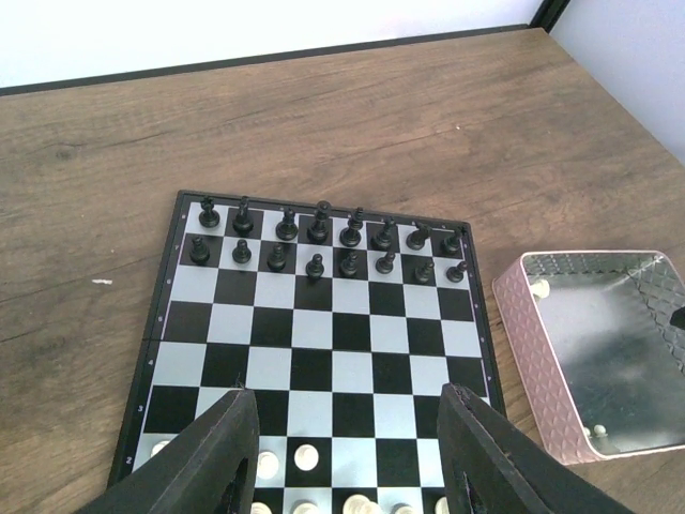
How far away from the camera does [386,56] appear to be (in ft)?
1.880

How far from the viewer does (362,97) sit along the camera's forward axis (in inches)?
20.37

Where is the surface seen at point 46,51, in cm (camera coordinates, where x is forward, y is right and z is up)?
(42.6, -30.9, 21.4)

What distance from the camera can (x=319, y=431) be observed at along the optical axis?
0.297 m

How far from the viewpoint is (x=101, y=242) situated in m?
0.355

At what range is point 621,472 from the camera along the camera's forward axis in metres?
0.340

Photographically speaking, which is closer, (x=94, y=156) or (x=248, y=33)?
(x=94, y=156)

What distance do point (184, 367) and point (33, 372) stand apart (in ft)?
0.348

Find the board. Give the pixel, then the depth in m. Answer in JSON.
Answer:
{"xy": [333, 369], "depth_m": 0.321}

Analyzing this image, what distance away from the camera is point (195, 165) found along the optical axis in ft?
1.366

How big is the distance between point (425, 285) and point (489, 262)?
9.1 centimetres

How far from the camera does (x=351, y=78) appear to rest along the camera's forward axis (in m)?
0.533

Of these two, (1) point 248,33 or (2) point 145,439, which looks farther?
(1) point 248,33

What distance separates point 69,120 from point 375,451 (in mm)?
422

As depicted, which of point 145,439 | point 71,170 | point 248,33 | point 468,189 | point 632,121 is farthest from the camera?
point 632,121

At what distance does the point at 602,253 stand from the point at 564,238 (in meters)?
0.056

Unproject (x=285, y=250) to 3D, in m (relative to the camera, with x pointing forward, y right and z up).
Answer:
(0.367, -0.054, 0.009)

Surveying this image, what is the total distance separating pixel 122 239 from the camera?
1.182 feet
